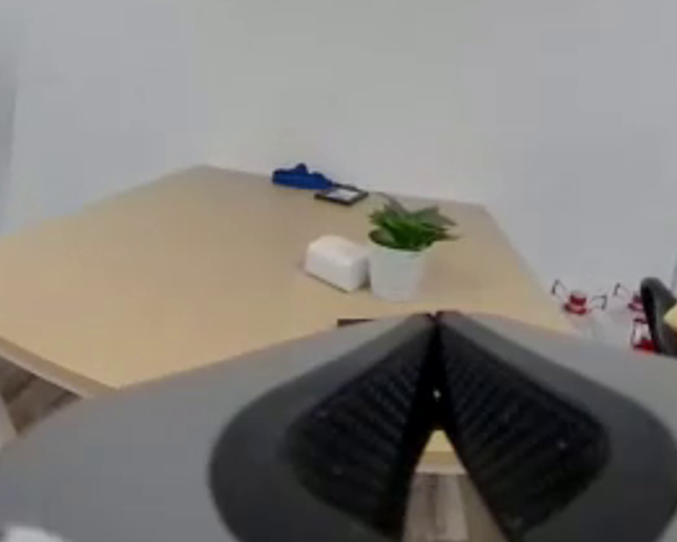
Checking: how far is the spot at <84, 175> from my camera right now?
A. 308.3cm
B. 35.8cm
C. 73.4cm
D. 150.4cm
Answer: D. 150.4cm
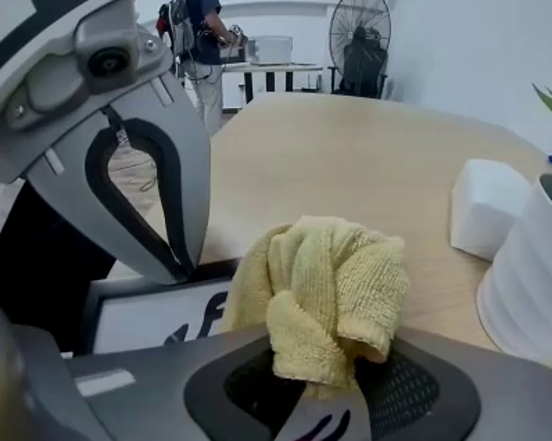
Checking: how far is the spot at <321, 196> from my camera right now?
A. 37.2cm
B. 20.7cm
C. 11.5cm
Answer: B. 20.7cm
